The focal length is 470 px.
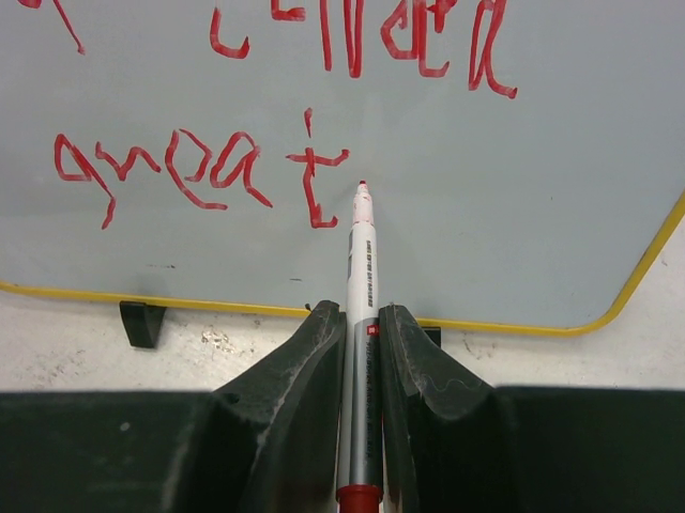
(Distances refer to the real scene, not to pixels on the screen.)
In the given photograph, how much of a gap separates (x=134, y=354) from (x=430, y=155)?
0.650 feet

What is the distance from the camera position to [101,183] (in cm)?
21.6

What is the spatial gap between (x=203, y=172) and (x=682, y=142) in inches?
7.85

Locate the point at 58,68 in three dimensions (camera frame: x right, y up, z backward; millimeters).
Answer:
(-108, 72, -182)

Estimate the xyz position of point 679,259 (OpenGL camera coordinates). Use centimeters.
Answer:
(23.4, -0.2, -30.6)

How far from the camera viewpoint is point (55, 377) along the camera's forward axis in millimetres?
262

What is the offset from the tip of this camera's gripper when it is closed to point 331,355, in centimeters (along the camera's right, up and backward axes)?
(-0.9, -0.3, 5.2)

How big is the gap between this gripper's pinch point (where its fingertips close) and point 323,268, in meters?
0.093

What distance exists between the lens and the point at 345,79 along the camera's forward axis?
6.86 inches

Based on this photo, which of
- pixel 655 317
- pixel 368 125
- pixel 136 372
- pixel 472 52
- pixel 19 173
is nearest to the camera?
pixel 472 52

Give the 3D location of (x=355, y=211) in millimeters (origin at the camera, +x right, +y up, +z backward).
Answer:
(6, 18, -184)

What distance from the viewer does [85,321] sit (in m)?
0.278

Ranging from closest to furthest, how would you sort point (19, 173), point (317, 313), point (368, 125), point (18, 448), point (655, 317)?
point (18, 448) → point (317, 313) → point (368, 125) → point (19, 173) → point (655, 317)

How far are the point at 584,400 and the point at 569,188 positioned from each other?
0.616 feet

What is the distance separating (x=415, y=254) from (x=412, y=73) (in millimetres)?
90

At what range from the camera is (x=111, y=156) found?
0.678 feet

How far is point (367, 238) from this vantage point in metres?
0.170

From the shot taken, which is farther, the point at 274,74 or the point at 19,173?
the point at 19,173

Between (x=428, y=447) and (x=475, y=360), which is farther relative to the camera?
(x=475, y=360)

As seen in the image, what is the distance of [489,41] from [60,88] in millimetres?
165

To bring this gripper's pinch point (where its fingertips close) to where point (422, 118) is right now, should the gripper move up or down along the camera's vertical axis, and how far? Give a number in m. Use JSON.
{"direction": "up", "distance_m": 0.073}

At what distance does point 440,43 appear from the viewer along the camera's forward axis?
0.162 m

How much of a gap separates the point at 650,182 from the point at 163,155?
209mm

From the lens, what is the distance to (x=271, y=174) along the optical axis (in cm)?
20.6

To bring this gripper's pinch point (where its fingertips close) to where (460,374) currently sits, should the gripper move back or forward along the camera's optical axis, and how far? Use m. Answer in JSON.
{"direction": "back", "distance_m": 0.064}

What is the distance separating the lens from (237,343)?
0.273m

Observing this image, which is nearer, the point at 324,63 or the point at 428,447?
the point at 428,447
